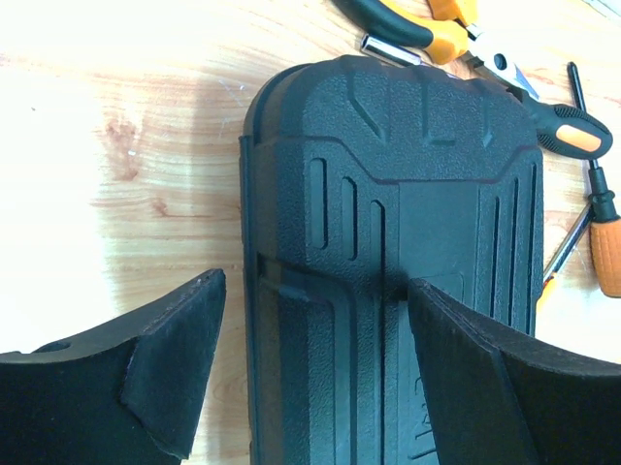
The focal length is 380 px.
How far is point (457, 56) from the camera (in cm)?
21.4
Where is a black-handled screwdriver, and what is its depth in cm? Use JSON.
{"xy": [570, 133], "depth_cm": 24.2}
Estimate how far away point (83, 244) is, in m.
0.16
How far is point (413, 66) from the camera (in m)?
0.15
